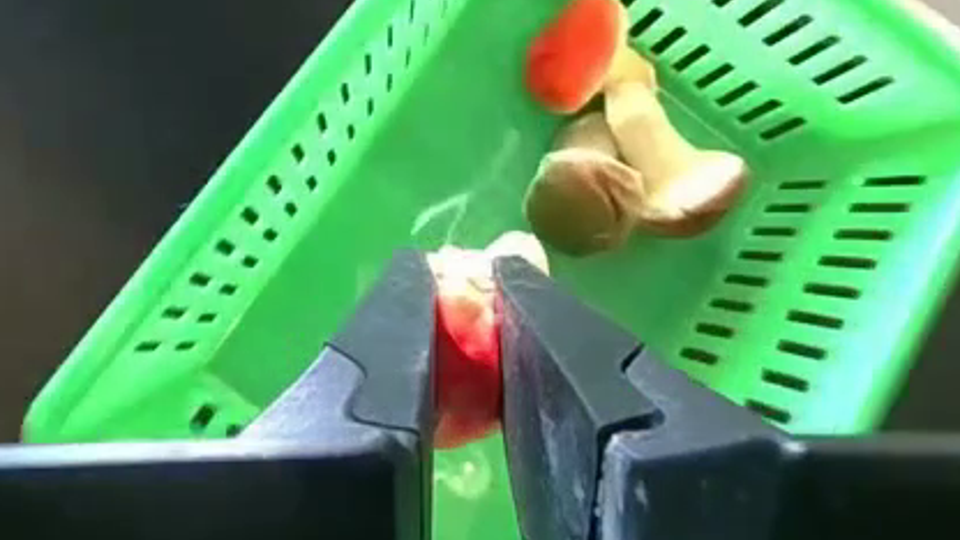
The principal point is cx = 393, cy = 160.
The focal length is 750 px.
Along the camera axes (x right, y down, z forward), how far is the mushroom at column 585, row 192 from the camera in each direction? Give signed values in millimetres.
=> (39, 7, 167)
